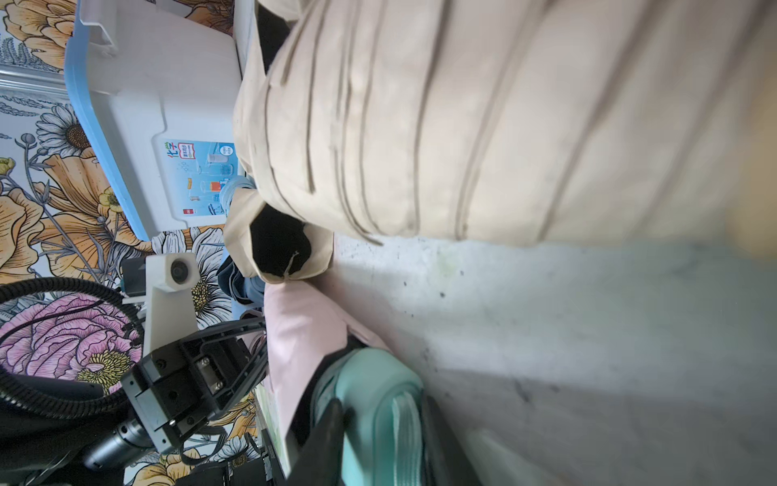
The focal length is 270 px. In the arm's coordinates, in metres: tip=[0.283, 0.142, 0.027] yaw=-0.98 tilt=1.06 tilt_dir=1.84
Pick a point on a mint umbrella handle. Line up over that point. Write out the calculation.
Mint umbrella handle: pixel (378, 391)
Spot straight below the gripper: (427, 390)
Gap right in the image: about 0.006 m (measured parallel to the ground, though from here the point appears left of the landing spot)
Gap up in the image: about 0.012 m
Image right, in the arm's axes = (cos(yaw), sin(yaw)) = (cos(-0.98), sin(-0.98)) = (0.557, -0.830)
Image up, in the arm's axes = (-sin(yaw), cos(yaw)) = (0.830, 0.557)
Move = gap right * image right + gap up * image up = 0.006 * (0.557, -0.830) + 0.012 * (0.830, 0.557) = (0.013, 0.002) m
New position = tip + move = (0.283, 0.142) + (0.013, 0.002) = (0.296, 0.144) m
Distance to move = sqrt(0.013^2 + 0.002^2) = 0.013 m
Lined up already (within 0.02 m)? 0.013 < 0.02, so yes
